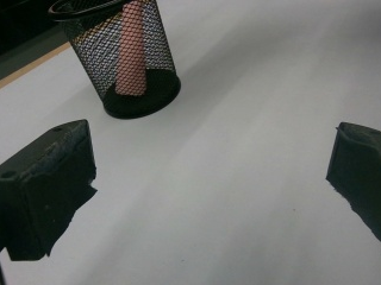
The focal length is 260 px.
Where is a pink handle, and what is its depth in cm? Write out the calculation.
Location: (132, 50)
Opposite edges: (119, 46), (144, 48)
Size in the image = √((144 - 119)² + (48 - 46)²) = 25 px
True size ≈ 2.0 cm
Depth = focal length × true size / size in the image = 260 × 2.0 / 25 = 20.8 cm
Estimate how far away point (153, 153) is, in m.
0.20
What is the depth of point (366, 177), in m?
0.07
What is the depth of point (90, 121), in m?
0.26
